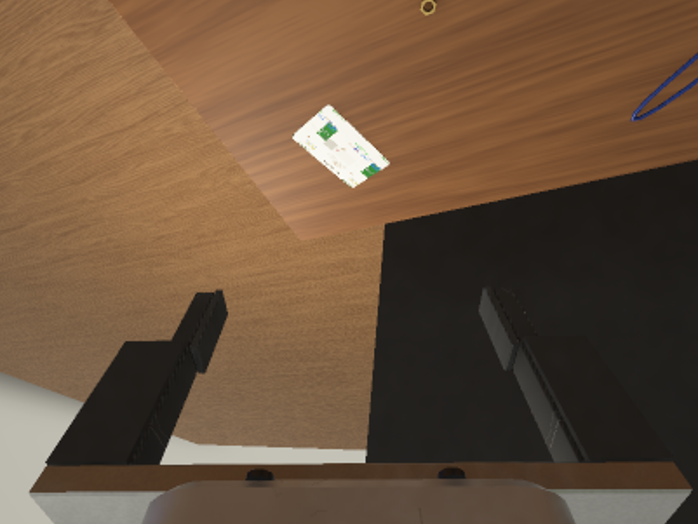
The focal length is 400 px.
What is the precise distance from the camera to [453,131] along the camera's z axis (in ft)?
1.202

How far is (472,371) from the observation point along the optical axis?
63.5 cm

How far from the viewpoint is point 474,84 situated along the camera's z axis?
329 millimetres

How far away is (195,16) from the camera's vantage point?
0.310 meters

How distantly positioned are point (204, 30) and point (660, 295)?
0.671 meters

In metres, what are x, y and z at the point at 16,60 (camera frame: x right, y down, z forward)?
(-0.892, -0.539, 1.074)

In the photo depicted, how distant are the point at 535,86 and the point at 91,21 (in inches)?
43.16

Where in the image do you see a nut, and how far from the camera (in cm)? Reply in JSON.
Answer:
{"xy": [425, 0], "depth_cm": 28.0}

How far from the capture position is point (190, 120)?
117.1 centimetres

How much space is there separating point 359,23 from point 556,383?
0.968 feet

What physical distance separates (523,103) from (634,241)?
0.456 metres

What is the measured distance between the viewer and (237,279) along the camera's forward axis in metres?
1.860

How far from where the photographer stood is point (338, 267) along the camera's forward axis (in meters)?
1.688

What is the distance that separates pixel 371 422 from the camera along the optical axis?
25.74 inches

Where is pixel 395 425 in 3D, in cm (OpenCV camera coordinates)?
(7.5, 26.2, 63.4)

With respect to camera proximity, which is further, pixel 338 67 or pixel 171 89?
pixel 171 89

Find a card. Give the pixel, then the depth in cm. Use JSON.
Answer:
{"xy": [340, 147], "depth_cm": 39.3}
